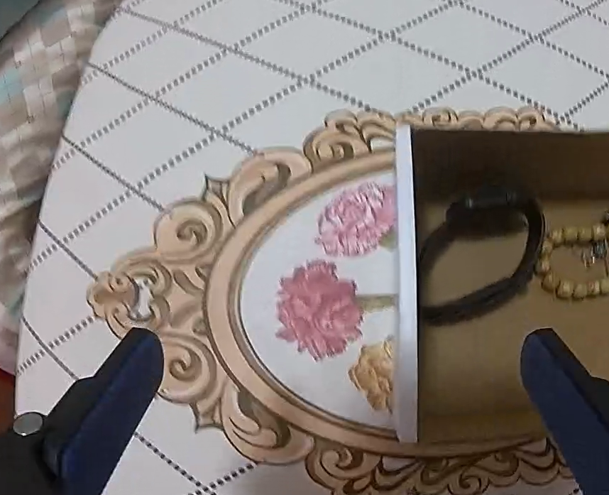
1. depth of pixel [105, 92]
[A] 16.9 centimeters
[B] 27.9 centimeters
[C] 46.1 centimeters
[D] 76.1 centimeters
B
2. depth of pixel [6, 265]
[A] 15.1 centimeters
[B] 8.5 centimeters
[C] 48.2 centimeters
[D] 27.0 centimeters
D
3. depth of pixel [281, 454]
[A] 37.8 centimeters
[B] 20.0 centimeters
B
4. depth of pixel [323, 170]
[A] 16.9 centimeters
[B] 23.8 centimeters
B
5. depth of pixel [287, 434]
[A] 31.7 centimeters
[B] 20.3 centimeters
B
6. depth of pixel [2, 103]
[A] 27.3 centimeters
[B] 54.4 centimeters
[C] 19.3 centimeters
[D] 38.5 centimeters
A
